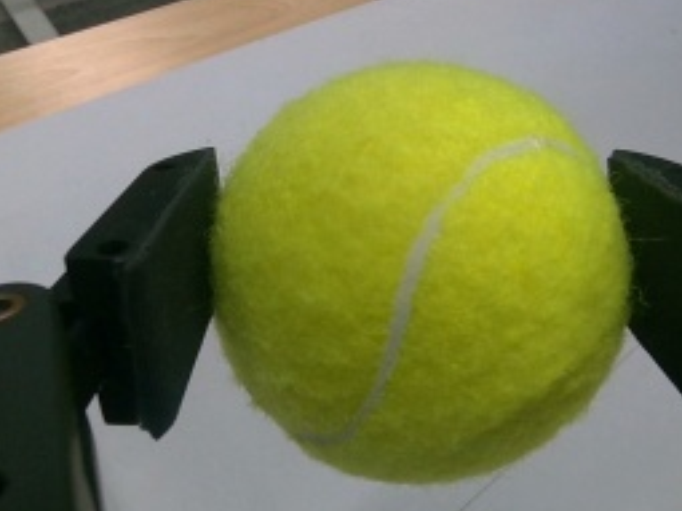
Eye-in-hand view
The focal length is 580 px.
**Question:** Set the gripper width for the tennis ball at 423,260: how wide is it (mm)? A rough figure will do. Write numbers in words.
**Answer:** sixty-five millimetres

